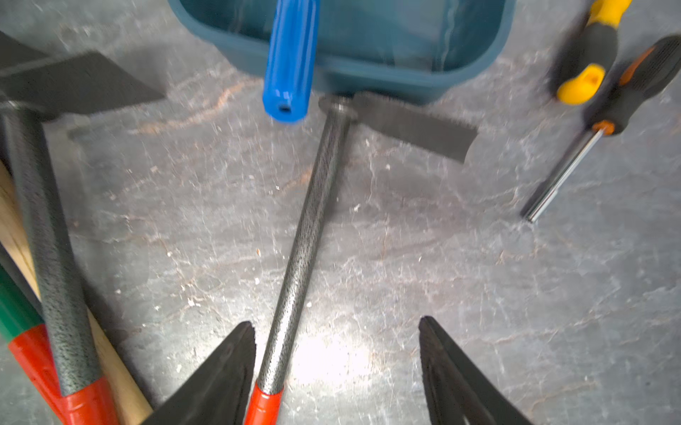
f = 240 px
1. How far ahead along the tool axis is the red grip at <264, 409> from the TCP in meters? Tell me briefly.
0.041 m in the pointing direction.
2. Should the end effector go left or right so it's aligned with the red grip at <264, 409>? Tell me briefly.
Left, that's it.
3. To center the blue grip at <291, 55> on the gripper's axis, what sideways and vertical motion is required in meters? Reply in plain English.
0.025 m to the left and 0.099 m up, then it's aligned.
